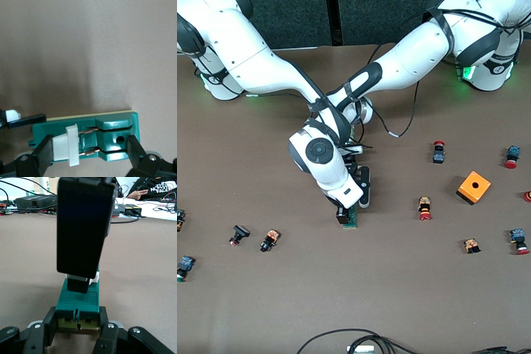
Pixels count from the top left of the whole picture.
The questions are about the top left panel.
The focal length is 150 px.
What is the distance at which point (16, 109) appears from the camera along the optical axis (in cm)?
18.9

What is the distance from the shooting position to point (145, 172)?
9.0 centimetres

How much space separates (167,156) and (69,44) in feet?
0.661

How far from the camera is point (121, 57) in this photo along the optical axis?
19.4cm

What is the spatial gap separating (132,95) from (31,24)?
157 mm

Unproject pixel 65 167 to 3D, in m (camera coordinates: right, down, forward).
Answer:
(-0.029, 0.101, 0.192)

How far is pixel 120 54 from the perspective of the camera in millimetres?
194

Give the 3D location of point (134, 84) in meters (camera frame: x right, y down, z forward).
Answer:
(0.062, -0.005, 0.195)

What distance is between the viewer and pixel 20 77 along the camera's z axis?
190 mm

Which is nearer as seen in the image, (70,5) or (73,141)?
(73,141)

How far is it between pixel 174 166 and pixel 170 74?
0.447ft

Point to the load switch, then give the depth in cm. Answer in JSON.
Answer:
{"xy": [114, 139], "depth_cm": 14.8}

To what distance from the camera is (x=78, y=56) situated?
19.2cm

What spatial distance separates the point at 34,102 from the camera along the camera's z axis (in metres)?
0.190

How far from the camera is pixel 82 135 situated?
0.525 ft

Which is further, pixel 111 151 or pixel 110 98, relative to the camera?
pixel 110 98

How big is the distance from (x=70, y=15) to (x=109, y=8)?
0.052 meters
